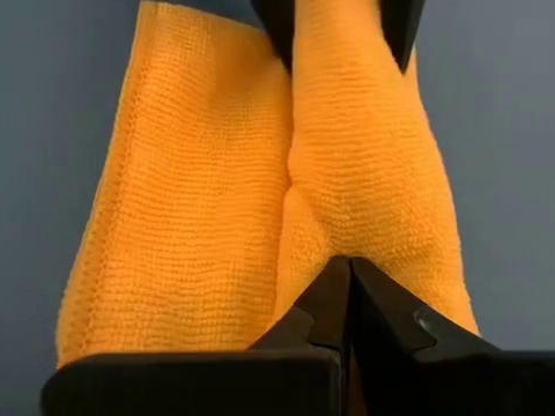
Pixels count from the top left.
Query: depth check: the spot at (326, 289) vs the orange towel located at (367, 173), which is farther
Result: orange towel located at (367, 173)
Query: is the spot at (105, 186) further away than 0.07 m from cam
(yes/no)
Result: yes
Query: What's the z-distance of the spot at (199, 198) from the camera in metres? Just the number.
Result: 0.128
